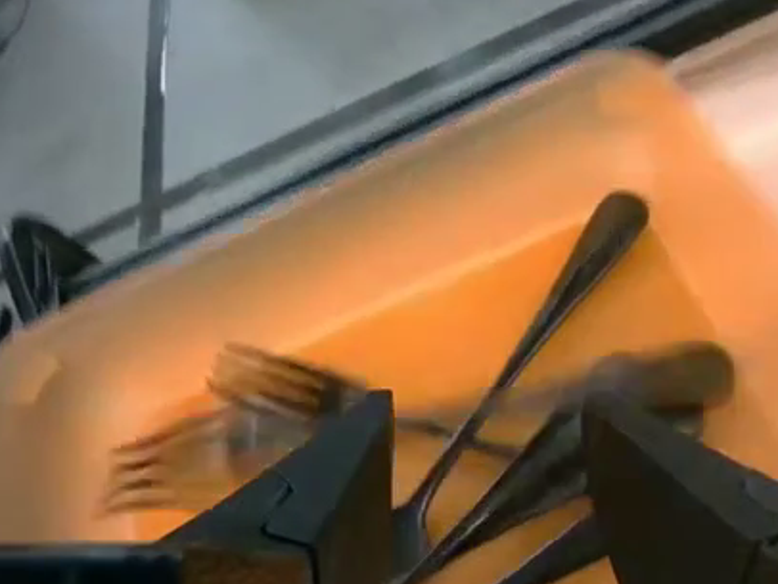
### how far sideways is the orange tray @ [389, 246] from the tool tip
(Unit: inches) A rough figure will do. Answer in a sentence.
The left/right displacement of the orange tray @ [389, 246] relative to the tool tip is 1 inch left.

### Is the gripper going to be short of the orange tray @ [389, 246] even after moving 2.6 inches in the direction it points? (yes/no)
Yes.

